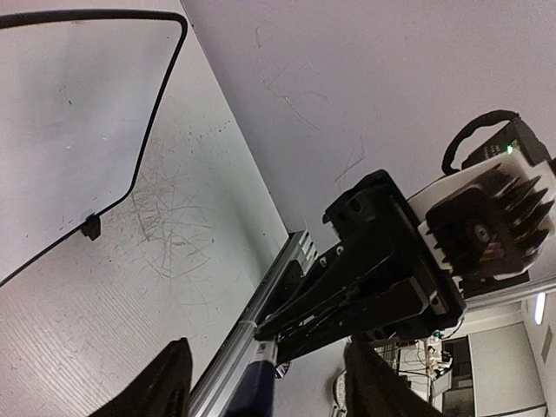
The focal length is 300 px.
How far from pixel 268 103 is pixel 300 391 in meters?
0.617

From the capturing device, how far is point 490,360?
3774mm

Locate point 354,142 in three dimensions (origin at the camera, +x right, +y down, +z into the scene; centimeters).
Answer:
(17.1, -12.2, 57.5)

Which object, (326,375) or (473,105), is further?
(326,375)

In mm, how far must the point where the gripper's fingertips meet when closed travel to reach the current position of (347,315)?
54

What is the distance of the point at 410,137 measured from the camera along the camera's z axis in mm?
529

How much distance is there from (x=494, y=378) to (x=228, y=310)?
560.6 cm

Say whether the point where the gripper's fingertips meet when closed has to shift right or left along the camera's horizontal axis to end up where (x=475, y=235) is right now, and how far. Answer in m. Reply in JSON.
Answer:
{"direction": "right", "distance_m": 0.077}

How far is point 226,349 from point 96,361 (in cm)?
21.2

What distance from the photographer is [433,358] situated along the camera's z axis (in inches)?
85.99

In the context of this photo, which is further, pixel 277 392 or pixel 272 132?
pixel 272 132

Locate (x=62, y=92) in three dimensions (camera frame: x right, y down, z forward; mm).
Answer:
(-124, -66, 139)

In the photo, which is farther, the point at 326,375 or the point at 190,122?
the point at 326,375

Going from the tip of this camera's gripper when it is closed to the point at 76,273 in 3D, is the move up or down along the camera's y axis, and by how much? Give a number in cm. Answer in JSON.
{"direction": "down", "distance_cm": 2.2}

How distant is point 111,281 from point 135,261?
4.3 centimetres

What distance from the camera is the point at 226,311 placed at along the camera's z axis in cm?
44.5

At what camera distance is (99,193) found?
0.832ft

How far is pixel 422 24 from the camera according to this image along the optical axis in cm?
42.6

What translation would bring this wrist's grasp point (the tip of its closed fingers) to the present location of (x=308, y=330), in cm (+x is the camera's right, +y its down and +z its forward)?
(1.9, 1.2, 4.5)

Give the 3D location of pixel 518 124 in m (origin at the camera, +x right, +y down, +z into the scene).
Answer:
(0.154, -0.049, 0.135)

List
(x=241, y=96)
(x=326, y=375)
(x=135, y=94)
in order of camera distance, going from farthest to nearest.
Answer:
(x=326, y=375) → (x=241, y=96) → (x=135, y=94)

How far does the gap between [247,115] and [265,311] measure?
1.319ft

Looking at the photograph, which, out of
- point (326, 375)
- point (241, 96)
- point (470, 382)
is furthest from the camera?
point (470, 382)

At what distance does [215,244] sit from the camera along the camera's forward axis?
1.521ft

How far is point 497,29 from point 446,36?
10.8 centimetres

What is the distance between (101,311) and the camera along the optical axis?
0.272 meters

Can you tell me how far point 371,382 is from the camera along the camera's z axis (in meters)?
0.064
